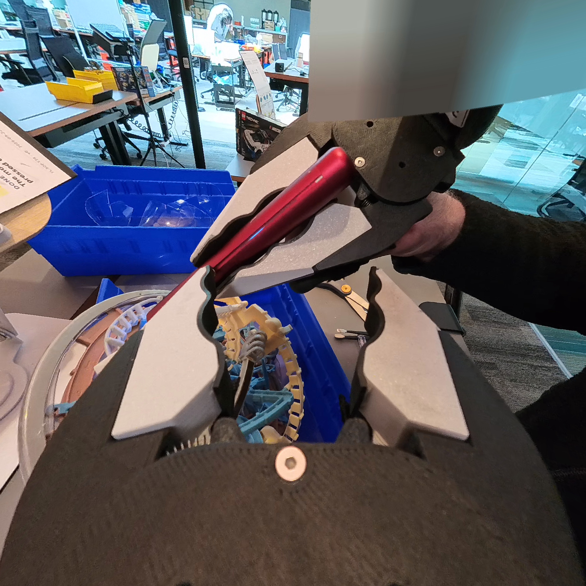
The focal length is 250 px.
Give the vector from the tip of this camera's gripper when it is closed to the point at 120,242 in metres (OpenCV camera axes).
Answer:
(-0.254, -0.059, 0.211)

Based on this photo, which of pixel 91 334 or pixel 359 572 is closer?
pixel 359 572

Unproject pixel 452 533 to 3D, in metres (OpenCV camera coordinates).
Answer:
(0.026, 0.040, 0.041)

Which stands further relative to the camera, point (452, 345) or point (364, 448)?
point (452, 345)

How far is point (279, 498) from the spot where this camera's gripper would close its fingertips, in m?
0.119

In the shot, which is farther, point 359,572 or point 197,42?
point 197,42

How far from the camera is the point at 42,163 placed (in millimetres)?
260

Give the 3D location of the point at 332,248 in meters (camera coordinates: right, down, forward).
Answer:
(0.022, -0.025, 0.137)

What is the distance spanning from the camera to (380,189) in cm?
13.3

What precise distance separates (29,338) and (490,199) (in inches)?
170.94

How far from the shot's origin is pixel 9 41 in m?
3.600

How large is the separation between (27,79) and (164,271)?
17.431 feet

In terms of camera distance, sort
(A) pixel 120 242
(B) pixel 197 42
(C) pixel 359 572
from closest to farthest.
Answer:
(C) pixel 359 572 < (A) pixel 120 242 < (B) pixel 197 42

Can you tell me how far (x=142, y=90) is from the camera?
2333 millimetres

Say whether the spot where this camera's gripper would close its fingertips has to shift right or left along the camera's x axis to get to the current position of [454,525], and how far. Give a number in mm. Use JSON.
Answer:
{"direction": "right", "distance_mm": 27}

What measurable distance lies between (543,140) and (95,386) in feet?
13.238

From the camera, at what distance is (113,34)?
2.000 m

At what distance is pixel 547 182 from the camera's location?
2.948m

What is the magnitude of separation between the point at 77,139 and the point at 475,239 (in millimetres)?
4669

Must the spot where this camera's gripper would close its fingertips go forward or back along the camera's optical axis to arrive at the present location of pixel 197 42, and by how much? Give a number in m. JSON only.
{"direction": "forward", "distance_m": 4.231}

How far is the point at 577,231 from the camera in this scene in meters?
0.201

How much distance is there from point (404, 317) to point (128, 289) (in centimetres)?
43.5

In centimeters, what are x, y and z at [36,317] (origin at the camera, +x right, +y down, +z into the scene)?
(-35.9, 3.4, 34.3)

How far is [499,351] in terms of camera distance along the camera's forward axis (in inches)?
63.58

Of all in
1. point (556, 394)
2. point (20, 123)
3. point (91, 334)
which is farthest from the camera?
point (20, 123)

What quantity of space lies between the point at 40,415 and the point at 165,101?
11.905 feet

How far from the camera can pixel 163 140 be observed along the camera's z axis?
299.6cm
